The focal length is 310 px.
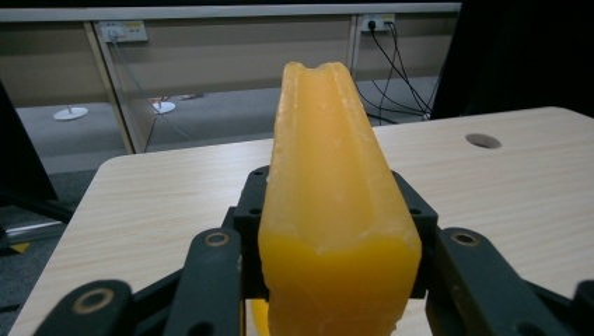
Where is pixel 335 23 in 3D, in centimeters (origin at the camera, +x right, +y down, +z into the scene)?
(17.6, -66.7, 139.0)

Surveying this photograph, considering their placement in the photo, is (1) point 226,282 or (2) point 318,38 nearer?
(1) point 226,282

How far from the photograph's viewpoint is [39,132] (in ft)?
5.253

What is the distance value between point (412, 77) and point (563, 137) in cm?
123.9

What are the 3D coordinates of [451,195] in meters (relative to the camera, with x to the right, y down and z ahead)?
(0.185, 0.032, 0.362)

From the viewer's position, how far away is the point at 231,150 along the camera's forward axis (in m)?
0.435

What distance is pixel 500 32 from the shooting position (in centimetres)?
114.3

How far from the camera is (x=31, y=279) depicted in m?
0.952

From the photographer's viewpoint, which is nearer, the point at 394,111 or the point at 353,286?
the point at 353,286

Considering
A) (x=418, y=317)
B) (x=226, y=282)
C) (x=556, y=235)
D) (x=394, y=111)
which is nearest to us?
(x=226, y=282)

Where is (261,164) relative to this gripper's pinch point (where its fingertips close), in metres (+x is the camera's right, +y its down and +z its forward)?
(-0.057, -0.013, 0.293)

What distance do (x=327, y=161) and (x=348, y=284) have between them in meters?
0.033

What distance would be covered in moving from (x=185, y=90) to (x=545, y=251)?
138.0cm

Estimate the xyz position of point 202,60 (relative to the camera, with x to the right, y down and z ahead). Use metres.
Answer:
(-0.412, -0.467, 1.318)

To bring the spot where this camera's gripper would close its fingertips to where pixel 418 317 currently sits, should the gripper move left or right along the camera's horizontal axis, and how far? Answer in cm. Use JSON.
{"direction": "right", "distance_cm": 8.3}

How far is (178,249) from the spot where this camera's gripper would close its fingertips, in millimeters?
216

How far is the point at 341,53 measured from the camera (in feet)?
4.859

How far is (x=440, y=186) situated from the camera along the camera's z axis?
14.81 inches

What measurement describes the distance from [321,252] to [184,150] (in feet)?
1.331

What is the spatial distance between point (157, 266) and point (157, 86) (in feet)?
4.114

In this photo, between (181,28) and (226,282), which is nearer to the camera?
(226,282)

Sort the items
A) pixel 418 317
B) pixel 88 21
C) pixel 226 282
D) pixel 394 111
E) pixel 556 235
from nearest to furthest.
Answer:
pixel 226 282 → pixel 418 317 → pixel 556 235 → pixel 88 21 → pixel 394 111

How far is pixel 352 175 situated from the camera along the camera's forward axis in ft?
0.256

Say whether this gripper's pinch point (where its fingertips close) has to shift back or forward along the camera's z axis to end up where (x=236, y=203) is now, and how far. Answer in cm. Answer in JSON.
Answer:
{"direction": "forward", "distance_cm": 22.3}

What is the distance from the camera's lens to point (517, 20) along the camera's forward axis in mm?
1101

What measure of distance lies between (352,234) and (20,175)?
4.050ft

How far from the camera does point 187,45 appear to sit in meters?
1.270
